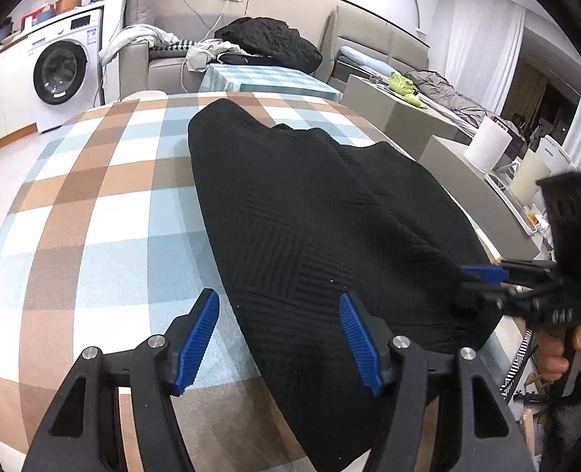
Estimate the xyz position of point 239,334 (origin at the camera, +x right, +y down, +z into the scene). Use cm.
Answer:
(-3.6, 7.1, 16.1)

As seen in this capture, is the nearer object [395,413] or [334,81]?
[395,413]

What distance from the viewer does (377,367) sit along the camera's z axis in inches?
2.53

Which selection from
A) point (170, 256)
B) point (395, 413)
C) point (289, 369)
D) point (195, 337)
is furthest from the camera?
point (170, 256)

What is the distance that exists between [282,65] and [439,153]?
60.71 inches

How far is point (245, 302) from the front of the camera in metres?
0.14

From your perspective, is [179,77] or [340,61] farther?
[340,61]

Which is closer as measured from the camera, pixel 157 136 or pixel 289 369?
pixel 289 369

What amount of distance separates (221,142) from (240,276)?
16.9cm

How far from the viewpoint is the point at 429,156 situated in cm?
52.6

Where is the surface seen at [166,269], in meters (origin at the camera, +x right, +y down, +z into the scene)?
(-0.103, 0.028, 0.181)

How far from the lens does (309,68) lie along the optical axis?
161.6 centimetres

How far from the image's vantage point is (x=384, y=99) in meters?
0.83

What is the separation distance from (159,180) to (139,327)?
17.5cm

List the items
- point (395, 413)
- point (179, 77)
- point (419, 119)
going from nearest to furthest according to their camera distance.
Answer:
point (395, 413), point (419, 119), point (179, 77)

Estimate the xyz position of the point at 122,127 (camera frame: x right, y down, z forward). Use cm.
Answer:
(-29.1, -19.1, 31.8)

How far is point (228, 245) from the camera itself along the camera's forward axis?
164 millimetres

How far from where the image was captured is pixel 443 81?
2.03m

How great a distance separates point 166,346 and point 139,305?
0.384 ft

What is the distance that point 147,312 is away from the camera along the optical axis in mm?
152

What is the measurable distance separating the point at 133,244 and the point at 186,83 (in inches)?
69.74

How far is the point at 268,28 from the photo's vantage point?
1.42 m

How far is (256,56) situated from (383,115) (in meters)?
1.18
